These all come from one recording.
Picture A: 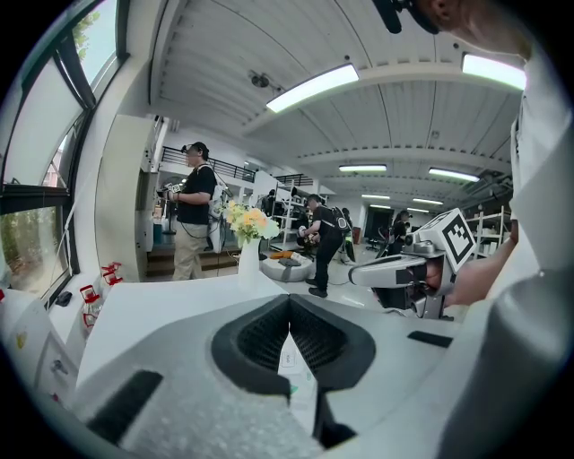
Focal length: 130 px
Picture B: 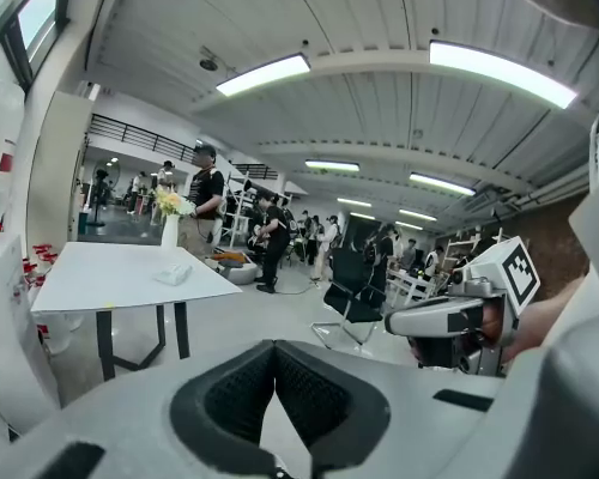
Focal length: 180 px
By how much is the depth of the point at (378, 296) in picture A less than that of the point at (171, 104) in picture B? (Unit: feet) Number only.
6.9

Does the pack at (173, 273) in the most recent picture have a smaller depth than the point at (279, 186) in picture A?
yes

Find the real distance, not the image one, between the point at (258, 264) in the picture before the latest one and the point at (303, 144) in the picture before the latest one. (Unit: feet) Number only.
11.4

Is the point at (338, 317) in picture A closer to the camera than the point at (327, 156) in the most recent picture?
yes

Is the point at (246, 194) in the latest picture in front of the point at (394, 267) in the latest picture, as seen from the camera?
no

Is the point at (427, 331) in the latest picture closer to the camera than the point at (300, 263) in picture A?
yes

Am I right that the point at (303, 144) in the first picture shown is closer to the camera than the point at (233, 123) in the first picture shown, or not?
no

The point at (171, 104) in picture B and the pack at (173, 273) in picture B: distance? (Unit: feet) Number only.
11.3

